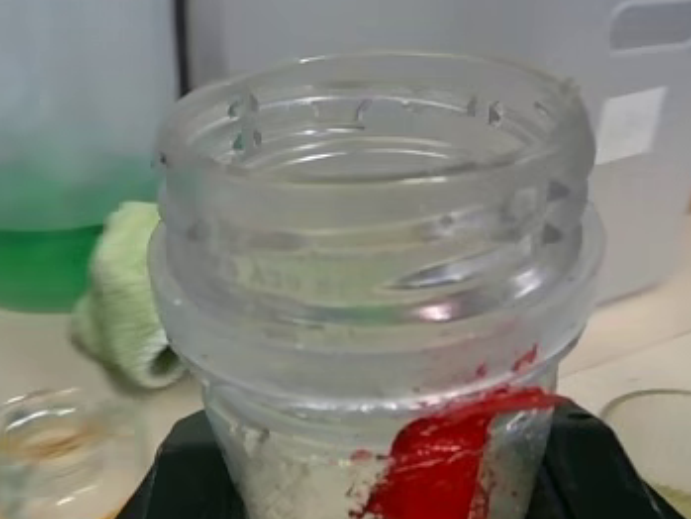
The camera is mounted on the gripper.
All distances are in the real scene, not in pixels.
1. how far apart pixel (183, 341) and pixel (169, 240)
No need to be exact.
1 centimeter
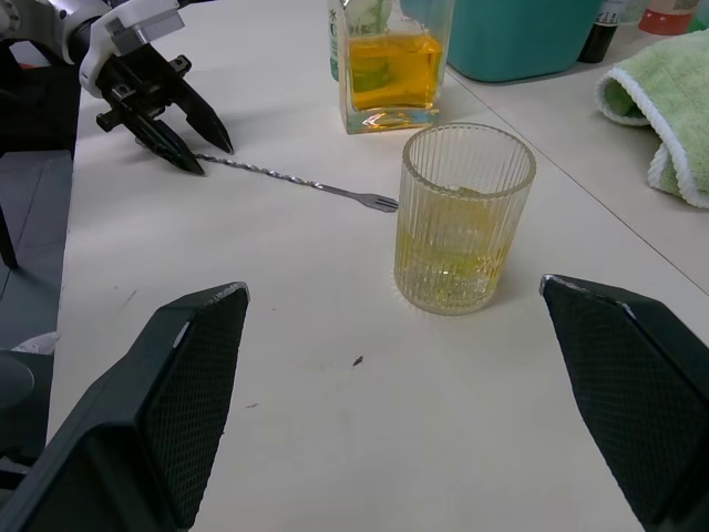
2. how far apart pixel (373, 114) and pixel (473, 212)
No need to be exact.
22 centimeters
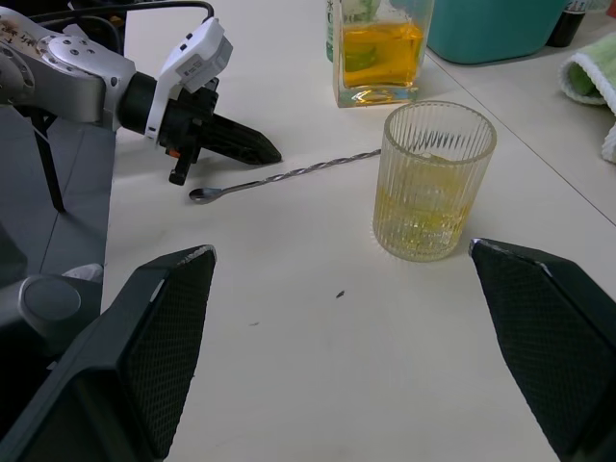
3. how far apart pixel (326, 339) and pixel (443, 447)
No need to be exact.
9 centimeters
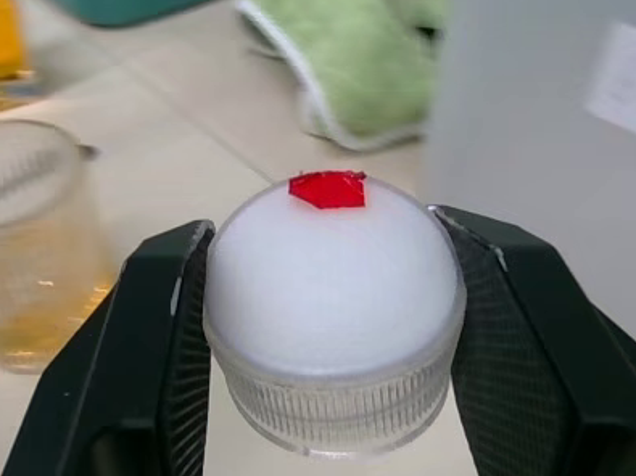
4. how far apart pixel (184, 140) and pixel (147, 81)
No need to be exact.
8 centimeters
